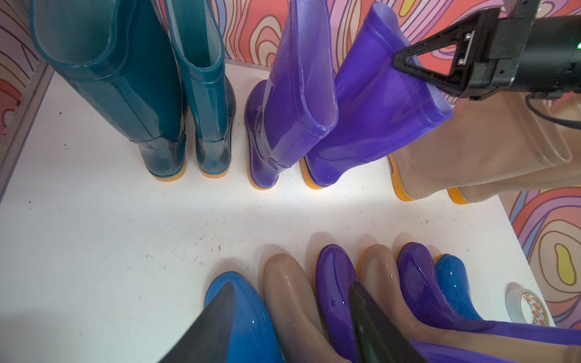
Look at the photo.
the spot at pixel (x=219, y=16) distance to camera:
44cm
depth at the spot at pixel (x=316, y=115):
17cm
the spot at pixel (x=59, y=214) depth (from camera):
31cm
